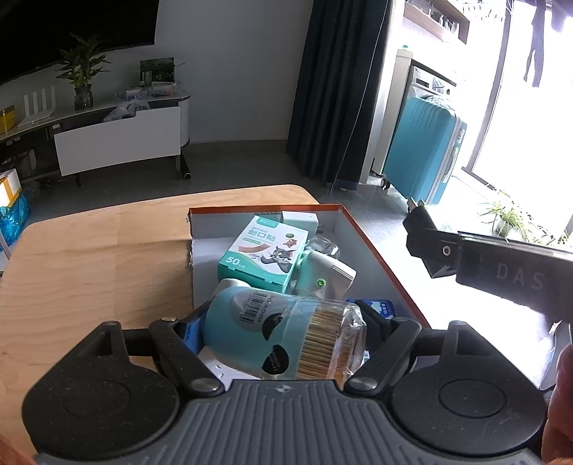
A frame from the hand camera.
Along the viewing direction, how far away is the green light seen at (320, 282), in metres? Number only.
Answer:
0.269
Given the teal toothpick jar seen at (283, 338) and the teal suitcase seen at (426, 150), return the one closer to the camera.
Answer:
teal toothpick jar
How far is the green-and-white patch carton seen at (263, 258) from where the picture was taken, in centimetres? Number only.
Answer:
26.3
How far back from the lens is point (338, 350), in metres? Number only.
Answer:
0.095
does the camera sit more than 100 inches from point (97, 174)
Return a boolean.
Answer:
False
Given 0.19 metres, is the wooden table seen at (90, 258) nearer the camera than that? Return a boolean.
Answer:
False
